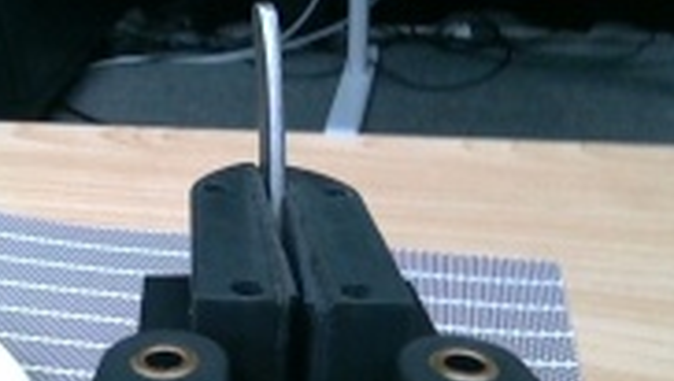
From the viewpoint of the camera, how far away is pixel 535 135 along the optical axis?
1.573 meters

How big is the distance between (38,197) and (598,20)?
5.935 ft

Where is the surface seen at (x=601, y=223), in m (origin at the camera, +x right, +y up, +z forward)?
(0.095, -0.012, 0.315)

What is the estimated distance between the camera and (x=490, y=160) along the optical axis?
352 millimetres

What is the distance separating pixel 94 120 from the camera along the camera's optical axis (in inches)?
64.37

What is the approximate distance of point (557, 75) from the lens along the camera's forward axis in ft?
5.811

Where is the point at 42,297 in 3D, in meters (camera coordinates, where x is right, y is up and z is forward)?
(-0.105, -0.039, 0.275)

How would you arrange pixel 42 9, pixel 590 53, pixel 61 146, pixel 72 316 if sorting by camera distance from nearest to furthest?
pixel 72 316
pixel 61 146
pixel 42 9
pixel 590 53

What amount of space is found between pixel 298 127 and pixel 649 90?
0.702m

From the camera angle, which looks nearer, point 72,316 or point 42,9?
point 72,316

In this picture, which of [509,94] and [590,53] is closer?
[509,94]

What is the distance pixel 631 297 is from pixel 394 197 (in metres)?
0.092

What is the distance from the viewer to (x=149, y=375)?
0.216 ft

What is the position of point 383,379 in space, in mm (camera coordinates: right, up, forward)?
(4, -18, 79)

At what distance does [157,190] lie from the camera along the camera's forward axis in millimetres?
333

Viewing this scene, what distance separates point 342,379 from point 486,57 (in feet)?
5.968

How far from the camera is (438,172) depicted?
13.59 inches

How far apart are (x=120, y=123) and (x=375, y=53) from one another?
0.603 metres

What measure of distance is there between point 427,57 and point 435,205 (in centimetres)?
156.0

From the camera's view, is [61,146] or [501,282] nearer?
[501,282]

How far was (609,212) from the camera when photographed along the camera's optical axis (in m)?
0.321

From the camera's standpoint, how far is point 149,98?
1.721 m

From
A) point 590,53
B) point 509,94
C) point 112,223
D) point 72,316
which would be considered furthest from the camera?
point 590,53
